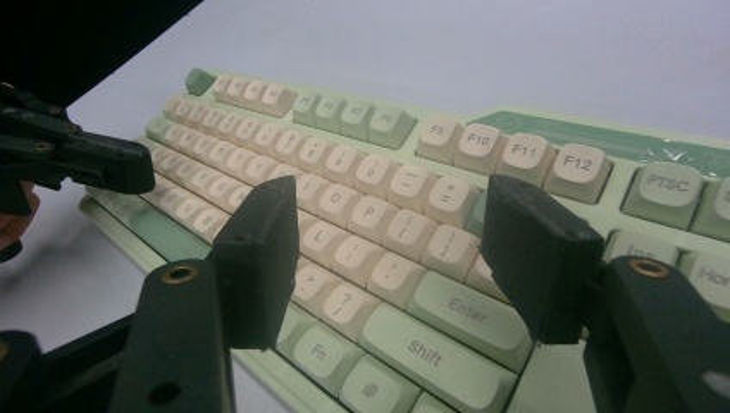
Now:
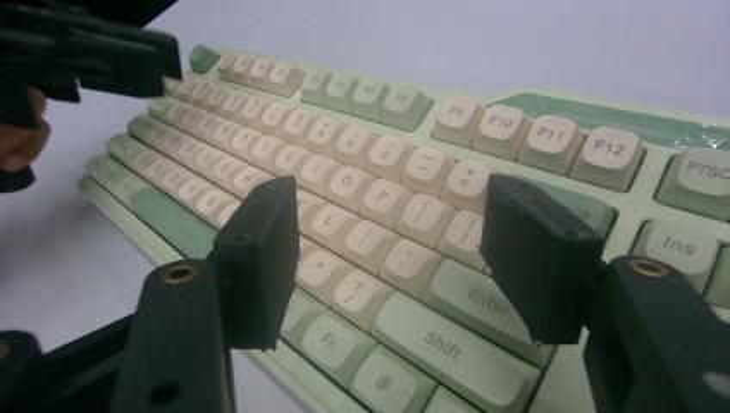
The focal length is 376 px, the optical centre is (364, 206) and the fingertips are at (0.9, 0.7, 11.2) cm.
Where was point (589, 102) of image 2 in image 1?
[563, 119]
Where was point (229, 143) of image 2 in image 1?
[224, 163]
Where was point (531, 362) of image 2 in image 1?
[508, 367]
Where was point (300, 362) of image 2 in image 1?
[292, 372]
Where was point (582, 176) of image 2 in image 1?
[554, 189]
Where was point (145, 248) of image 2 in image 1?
[143, 265]
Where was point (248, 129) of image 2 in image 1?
[242, 150]
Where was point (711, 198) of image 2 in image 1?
[670, 209]
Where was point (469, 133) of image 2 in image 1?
[449, 150]
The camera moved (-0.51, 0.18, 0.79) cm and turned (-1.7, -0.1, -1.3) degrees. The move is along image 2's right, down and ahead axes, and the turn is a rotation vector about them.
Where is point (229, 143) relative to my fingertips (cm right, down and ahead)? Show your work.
In image 1: (224, 163)
Lens distortion: small
Without the rotation = (224, 163) rotated by (1.7, 0.1, 1.3) degrees = (225, 149)
Disparity in y = 149 - 143 = 6 px, too small to triangulate
Depth ≈ 20.4 cm
Right of the camera = (x - centre x) * depth / focal length = (229 - 364) * 20.4 / 376 = -7.3 cm
Down from the camera = (y - centre y) * depth / focal length = (143 - 206) * 20.4 / 376 = -3.4 cm
Offset = (right, down, depth) - fingertips = (-7.3, -3.4, 20.4) - (0.9, 0.7, 11.2) = (-8.2, -4.1, 9.2) cm
Between the fingers? no
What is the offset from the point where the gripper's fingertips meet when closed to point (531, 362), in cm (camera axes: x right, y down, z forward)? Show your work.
In image 1: (508, 367)
Lens distortion: small
Without the rotation = (508, 367) rotated by (1.7, 0.1, 1.3) degrees = (503, 357)
Disparity in x = 503 - 531 = -28 px
Pixels from centre = 503 - 364 = 139 px
Depth = (focal length * move right - pixels from centre * move ahead) / disparity = (376 * (-0.51) - 139 * 0.79) / (-28) = (-191.76 - 109.81) / (-28) = -301.57 / (-28) = 10.8 cm
Right of the camera = (x - centre x) * depth / focal length = (531 - 364) * 10.8 / 376 = 4.8 cm
Down from the camera = (y - centre y) * depth / focal length = (362 - 206) * 10.8 / 376 = 4.5 cm
Offset = (right, down, depth) - fingertips = (4.8, 4.5, 10.8) - (0.9, 0.7, 11.2) = (3.9, 3.8, -0.4) cm
Between the fingers? no
